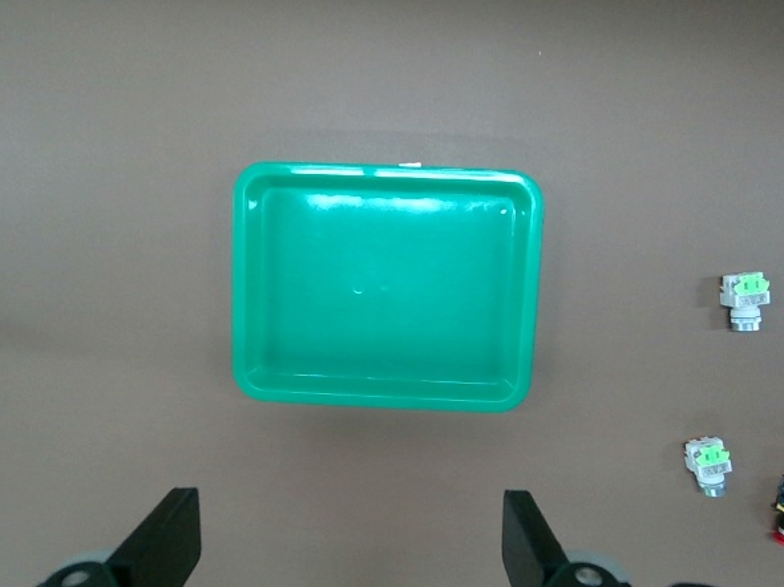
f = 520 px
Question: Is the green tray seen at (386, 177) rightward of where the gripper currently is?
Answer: Yes

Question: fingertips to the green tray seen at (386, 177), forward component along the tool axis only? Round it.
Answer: 16 inches

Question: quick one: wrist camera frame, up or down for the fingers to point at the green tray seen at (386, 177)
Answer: Up

